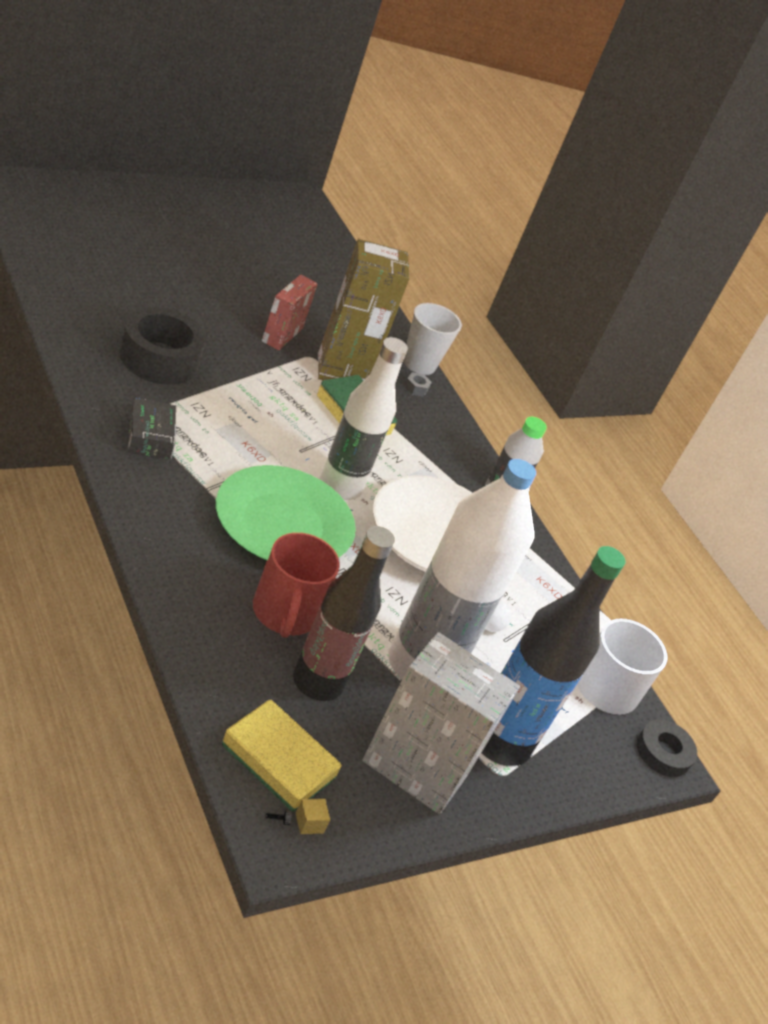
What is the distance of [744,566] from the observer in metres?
2.880

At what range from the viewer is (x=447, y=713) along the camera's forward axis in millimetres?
1306

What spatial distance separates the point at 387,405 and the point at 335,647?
0.358 m

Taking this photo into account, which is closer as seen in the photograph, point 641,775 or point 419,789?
point 419,789

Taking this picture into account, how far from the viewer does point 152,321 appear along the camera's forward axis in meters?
1.793

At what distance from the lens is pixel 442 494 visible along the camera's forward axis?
173.5 cm

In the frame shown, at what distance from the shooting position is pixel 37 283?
1.835 metres

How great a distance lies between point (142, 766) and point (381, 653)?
0.731 m

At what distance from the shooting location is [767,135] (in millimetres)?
2761

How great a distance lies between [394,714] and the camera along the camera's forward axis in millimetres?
1344

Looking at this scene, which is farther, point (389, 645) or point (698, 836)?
point (698, 836)

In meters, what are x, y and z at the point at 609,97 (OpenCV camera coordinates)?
(0.505, -0.929, 2.935)

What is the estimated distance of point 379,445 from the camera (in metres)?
1.654

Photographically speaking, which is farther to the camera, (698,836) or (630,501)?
(630,501)

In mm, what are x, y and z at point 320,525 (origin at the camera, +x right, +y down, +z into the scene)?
(-80, 17, 1644)

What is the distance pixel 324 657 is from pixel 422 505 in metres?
0.381

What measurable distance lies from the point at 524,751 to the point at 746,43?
1.729m
